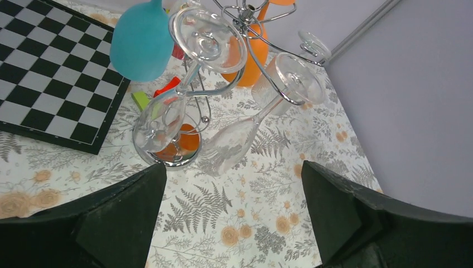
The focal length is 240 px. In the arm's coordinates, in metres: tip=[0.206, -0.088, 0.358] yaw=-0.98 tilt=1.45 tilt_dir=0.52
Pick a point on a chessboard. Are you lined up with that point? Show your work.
Chessboard: at (63, 86)
Going straight down, the gripper lands at: (136, 241)
Gap right in the picture ≈ -0.189 m
Gap up in the picture ≈ 0.250 m
Picture right, in the arm's axes = (cos(yaw), sin(yaw)) = (cos(-0.98), sin(-0.98)) = (0.557, -0.830)
Picture up, in the arm's axes = (-sin(yaw), cos(yaw)) = (0.830, 0.557)
Move = gap right * picture right + gap up * picture up = -0.189 * (0.557, -0.830) + 0.250 * (0.830, 0.557) = (0.102, 0.296) m
Goal = tip + move = (0.206, -0.088) + (0.102, 0.296) = (0.308, 0.208) m
Distance to move = sqrt(0.102^2 + 0.296^2) = 0.313 m
Lined up (within 0.02 m)? 0.313 >= 0.02, so no
